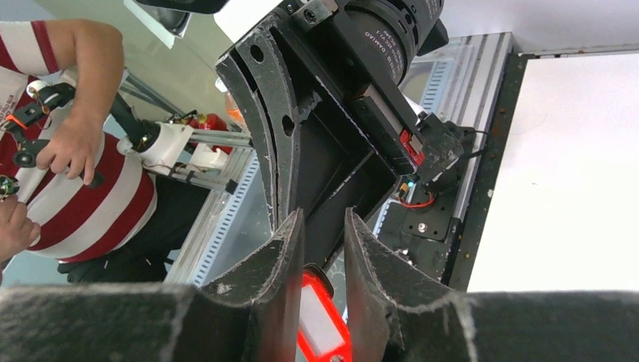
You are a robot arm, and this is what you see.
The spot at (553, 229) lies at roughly 0.46 meters from the camera.
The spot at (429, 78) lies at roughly 0.68 meters from the camera.
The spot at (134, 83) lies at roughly 1.99 meters from the camera.
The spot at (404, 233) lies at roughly 0.56 meters from the camera.
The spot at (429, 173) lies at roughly 0.46 meters from the camera.
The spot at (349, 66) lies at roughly 0.16 meters from the camera.
